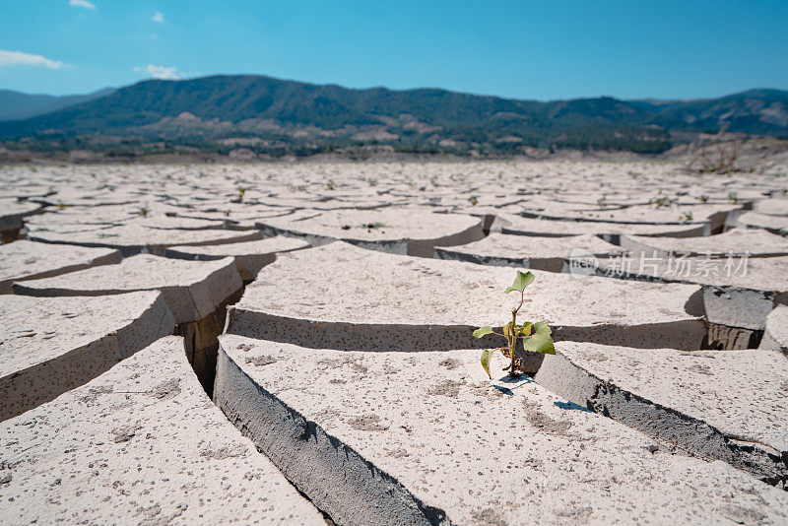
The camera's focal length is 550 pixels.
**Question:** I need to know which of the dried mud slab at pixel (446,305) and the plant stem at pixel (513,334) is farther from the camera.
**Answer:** dried mud slab

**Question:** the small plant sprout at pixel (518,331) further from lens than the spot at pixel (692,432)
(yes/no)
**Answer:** yes

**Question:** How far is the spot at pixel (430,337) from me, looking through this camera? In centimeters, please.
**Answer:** 57.4

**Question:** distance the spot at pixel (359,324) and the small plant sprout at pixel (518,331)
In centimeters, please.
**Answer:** 16.5

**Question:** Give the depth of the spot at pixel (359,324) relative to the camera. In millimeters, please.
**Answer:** 576

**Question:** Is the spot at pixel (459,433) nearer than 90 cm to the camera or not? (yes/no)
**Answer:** yes

